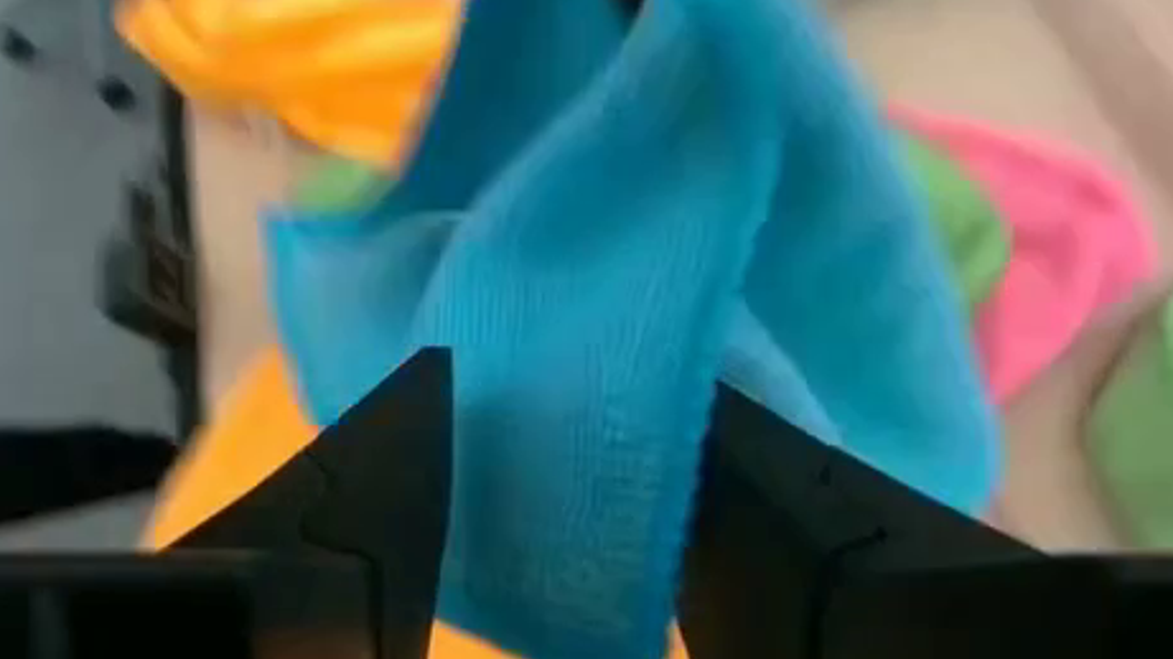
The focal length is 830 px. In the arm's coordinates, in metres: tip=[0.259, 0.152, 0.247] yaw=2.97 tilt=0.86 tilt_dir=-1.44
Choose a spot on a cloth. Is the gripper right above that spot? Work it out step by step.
Cloth: pixel (624, 283)
Going straight down, the gripper lands at: (553, 377)
Error right in the image ~ 0.013 m
Error up in the image ~ 0.004 m
Image right, in the arm's axes = (cos(yaw), sin(yaw)) = (cos(2.97), sin(2.97)) = (-0.985, 0.171)
Image up, in the arm's axes = (-sin(yaw), cos(yaw)) = (-0.171, -0.985)
Move = error right * image right + error up * image up = 0.013 * (-0.985, 0.171) + 0.004 * (-0.171, -0.985) = (-0.013, -0.002) m
New position = tip + move = (0.259, 0.152) + (-0.013, -0.002) = (0.246, 0.150) m
Length of the move = sqrt((-0.013)**2 + (-0.002)**2) = 0.013 m
Lined up (within 0.02 m)? 0.013 < 0.02, so yes
